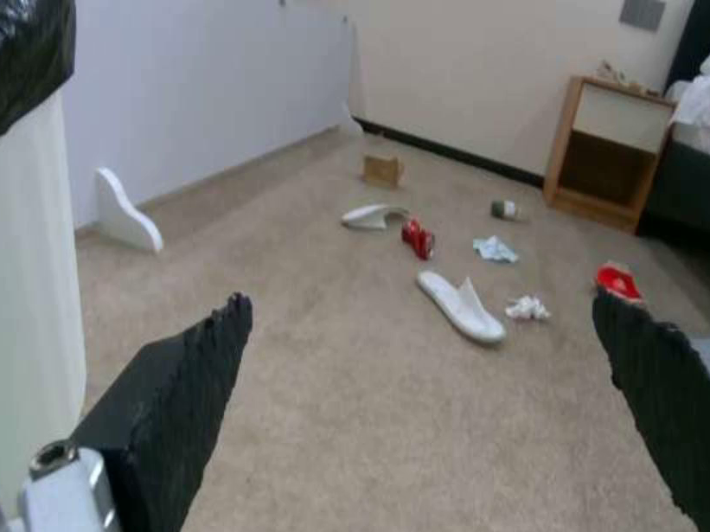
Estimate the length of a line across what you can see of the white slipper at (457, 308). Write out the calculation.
Real size ≈ 7.8 cm
Opposite edges: (448, 318), (475, 293)
Apparent size = √((475 − 448)² + (318 − 293)²) = 37 px
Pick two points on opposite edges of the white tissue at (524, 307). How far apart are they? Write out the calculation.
Real size ≈ 9.7 cm
Opposite edges: (507, 307), (546, 307)
Apparent size = 546 − 507 = 39 px
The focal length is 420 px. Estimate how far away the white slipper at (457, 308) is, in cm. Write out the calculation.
Distance from the camera = focal length × real size ÷ apparent size = 420 × 7.8 ÷ 37 = 88.5 cm
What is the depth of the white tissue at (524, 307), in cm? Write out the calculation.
Distance from the camera = focal length × real size ÷ apparent size = 420 × 9.7 ÷ 39 = 104.5 cm
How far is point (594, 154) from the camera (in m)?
2.099
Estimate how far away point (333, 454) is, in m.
0.593
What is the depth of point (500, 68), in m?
2.140
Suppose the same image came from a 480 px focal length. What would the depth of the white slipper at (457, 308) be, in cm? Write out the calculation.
Distance from the camera = focal length × real size ÷ apparent size = 480 × 7.8 ÷ 37 = 101.2 cm
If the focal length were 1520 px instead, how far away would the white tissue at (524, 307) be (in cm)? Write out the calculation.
Distance from the camera = focal length × real size ÷ apparent size = 1520 × 9.7 ÷ 39 = 378.1 cm
